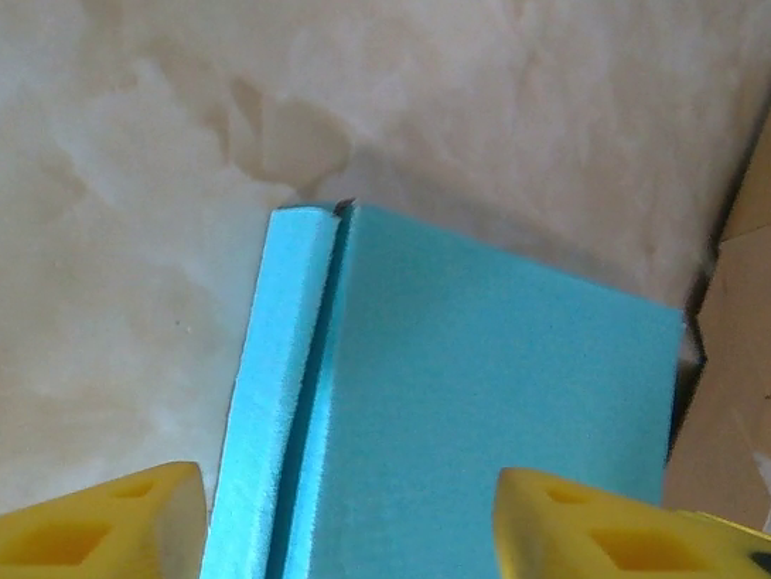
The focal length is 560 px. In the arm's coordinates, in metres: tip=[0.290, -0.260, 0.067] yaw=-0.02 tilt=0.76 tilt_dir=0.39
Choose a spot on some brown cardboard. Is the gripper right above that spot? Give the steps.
Brown cardboard: pixel (749, 405)
Spot straight below the gripper: (195, 397)
Offset right in the picture ≈ 0.425 m
Offset up in the picture ≈ -0.105 m
Picture right, in the arm's axes = (cos(yaw), sin(yaw)) = (cos(-0.02), sin(-0.02)) = (1.000, -0.020)
Picture up, in the arm's axes = (-sin(yaw), cos(yaw)) = (0.020, 1.000)
Move = offset right × picture right + offset up × picture up = 0.425 × (1.000, -0.020) + (-0.105) × (0.020, 1.000) = (0.423, -0.113) m
Goal = tip + move = (0.290, -0.260) + (0.423, -0.113) = (0.713, -0.373) m
Length of the move = √(0.423² + (-0.113)²) = 0.438 m
Lined up (within 0.02 m)? 0.438 ≥ 0.02, so no
